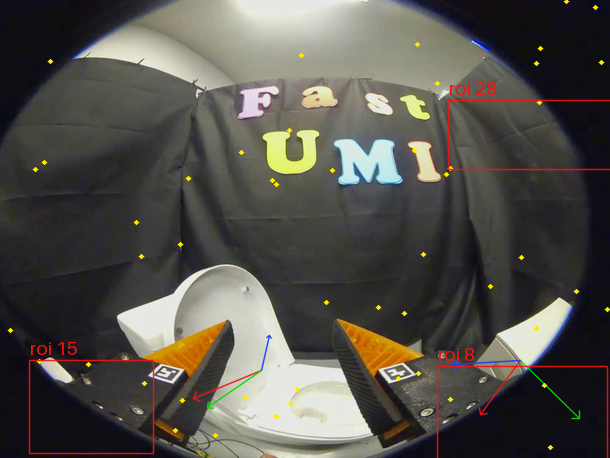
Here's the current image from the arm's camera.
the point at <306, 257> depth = 1077 millimeters
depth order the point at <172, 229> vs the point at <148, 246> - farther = the point at <172, 229>
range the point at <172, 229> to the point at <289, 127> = 974 millimeters
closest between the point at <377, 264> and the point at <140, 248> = the point at <140, 248>
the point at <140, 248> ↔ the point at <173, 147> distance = 711 millimeters
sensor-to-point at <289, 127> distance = 1098 millimeters
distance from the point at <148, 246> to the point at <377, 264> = 1230 millimeters
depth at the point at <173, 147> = 955 millimeters
